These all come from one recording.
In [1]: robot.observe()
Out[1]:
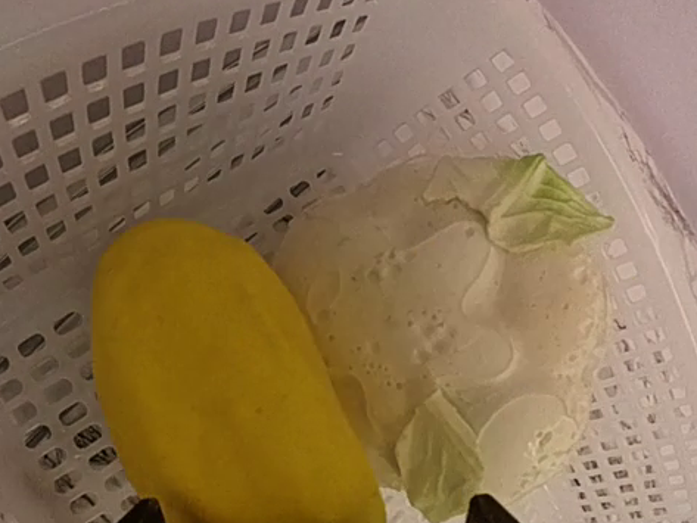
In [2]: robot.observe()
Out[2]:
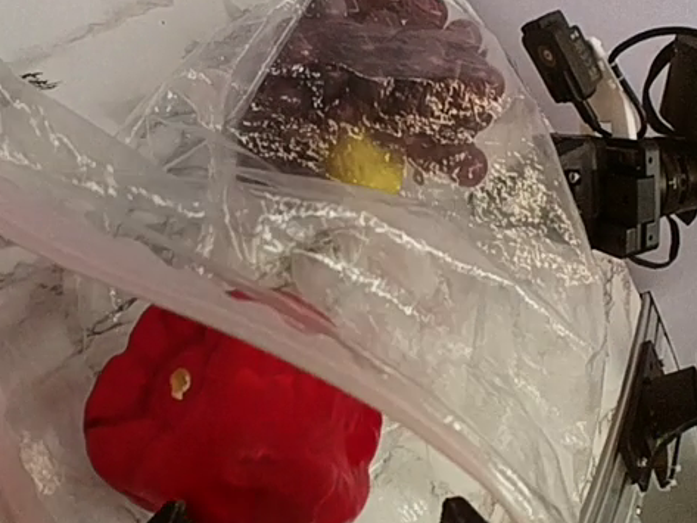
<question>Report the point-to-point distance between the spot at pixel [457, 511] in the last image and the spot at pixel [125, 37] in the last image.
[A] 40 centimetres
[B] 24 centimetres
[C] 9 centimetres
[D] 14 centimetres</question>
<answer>B</answer>
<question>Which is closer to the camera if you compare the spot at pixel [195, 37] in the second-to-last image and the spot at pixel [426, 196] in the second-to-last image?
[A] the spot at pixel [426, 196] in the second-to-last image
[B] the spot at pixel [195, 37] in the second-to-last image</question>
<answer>B</answer>
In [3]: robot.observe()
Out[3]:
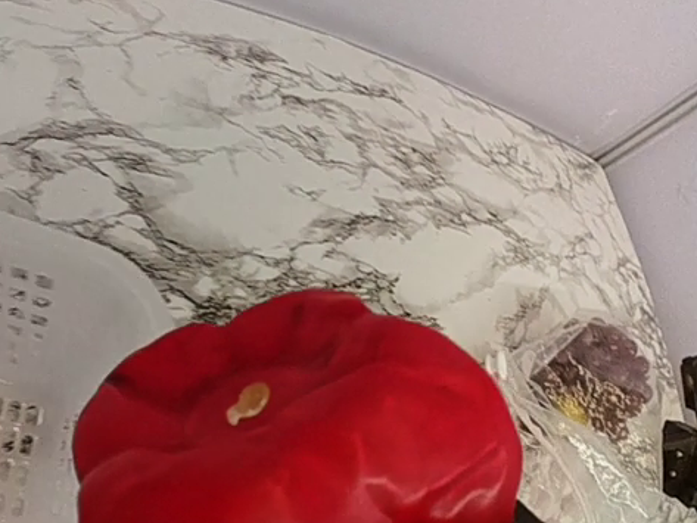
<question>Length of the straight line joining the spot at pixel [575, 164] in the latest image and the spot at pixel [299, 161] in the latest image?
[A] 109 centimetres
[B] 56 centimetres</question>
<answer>B</answer>
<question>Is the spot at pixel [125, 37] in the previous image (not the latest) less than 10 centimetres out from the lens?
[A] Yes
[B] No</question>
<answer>B</answer>
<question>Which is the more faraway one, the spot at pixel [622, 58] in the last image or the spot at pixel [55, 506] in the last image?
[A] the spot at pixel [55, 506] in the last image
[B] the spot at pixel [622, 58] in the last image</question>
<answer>B</answer>
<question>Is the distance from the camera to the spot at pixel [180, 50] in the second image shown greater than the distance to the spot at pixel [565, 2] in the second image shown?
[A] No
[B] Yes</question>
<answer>A</answer>
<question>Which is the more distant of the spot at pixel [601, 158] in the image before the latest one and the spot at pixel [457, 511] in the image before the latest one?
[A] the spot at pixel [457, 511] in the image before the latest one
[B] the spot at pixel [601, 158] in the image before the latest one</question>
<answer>B</answer>
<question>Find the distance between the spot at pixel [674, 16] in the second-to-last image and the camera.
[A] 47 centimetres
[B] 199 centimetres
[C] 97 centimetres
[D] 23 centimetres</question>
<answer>A</answer>
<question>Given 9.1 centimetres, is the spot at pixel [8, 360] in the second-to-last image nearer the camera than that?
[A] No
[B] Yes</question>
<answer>A</answer>
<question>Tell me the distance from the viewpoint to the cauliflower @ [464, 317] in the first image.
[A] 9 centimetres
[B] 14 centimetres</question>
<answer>B</answer>
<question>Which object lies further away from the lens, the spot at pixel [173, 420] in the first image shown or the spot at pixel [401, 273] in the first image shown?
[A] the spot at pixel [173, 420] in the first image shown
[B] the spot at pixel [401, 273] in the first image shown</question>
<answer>B</answer>
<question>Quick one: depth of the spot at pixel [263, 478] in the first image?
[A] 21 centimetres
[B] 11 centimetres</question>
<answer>B</answer>
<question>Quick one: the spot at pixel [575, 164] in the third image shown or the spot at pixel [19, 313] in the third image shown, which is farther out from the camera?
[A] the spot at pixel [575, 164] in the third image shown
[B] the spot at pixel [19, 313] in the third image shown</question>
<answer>A</answer>
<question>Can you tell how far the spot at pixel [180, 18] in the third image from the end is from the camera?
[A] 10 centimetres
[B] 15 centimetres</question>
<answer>A</answer>
